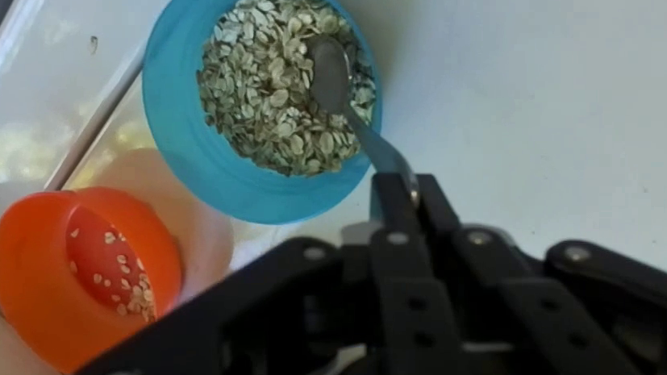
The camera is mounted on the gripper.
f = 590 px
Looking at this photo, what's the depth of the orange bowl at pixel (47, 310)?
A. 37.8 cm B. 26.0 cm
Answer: A
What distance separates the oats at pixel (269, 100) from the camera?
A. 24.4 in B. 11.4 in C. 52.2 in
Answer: B
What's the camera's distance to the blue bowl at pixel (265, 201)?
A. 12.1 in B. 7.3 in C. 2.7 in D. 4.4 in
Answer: A
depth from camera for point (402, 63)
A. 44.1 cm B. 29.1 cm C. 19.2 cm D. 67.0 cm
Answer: B
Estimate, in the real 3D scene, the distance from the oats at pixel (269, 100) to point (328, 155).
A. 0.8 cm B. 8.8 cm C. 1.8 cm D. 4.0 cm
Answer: D
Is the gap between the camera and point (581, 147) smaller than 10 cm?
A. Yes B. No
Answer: B
